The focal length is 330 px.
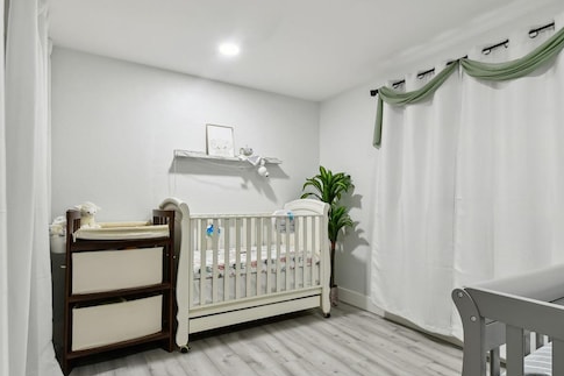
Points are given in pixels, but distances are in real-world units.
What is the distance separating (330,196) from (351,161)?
0.44 meters

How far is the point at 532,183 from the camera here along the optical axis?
6.43 ft

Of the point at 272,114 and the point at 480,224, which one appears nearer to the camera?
the point at 480,224

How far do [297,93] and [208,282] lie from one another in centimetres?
231

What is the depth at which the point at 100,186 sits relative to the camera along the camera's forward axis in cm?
277

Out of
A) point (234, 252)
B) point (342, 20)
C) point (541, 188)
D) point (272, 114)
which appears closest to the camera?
point (541, 188)

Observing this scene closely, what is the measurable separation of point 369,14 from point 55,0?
1947 mm

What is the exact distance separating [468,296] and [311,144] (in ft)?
10.5

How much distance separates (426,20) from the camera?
2.25m

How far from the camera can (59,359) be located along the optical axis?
2.15 metres

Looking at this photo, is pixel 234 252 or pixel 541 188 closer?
pixel 541 188

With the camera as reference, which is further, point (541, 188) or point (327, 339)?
point (327, 339)

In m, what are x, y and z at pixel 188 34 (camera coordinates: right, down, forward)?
(-0.67, -1.10, 2.47)

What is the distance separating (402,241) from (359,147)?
113 centimetres

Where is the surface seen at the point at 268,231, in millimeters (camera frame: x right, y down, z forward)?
(-111, 364, 2699)

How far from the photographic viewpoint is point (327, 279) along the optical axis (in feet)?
9.75

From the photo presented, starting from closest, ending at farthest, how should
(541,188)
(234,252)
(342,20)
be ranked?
(541,188), (342,20), (234,252)

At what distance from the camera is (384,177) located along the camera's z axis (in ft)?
9.54

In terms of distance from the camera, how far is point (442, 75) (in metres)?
2.47

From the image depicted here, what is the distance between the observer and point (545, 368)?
87 centimetres

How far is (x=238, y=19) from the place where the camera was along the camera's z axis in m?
2.26

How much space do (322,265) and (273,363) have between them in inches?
42.8

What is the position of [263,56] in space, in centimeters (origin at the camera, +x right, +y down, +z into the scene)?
(-15, -109, 282)
